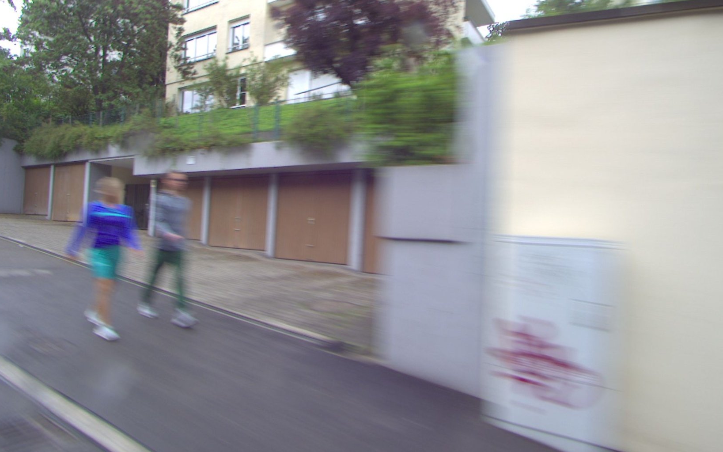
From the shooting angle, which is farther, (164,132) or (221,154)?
(164,132)

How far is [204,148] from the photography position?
1334cm

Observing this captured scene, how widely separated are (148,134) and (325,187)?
7264 millimetres

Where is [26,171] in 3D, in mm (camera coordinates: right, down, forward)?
(-15920, -2502, 20566)

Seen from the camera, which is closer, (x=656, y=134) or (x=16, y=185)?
(x=656, y=134)

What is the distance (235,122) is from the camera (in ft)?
52.5

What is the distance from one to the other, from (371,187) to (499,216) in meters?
7.45

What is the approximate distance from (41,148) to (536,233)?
2145 cm

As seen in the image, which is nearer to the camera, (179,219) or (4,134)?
(179,219)

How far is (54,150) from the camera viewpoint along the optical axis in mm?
17905

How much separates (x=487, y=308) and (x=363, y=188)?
7.59m

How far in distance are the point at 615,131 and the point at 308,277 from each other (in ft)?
23.5

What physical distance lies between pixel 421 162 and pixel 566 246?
61.4 inches

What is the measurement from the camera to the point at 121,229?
490 cm

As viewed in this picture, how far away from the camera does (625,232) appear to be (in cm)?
340

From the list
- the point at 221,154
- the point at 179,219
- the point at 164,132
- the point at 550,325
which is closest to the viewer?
the point at 550,325

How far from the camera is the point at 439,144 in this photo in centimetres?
427

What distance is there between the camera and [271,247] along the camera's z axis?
1278 centimetres

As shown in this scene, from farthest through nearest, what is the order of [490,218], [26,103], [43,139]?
1. [26,103]
2. [43,139]
3. [490,218]

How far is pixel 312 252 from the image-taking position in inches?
474

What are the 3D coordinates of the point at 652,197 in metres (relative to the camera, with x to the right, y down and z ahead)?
(2.20, -0.21, 3.33)

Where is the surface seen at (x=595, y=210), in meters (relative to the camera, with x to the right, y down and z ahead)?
(1.88, -0.12, 3.53)

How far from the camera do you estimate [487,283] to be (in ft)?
12.7
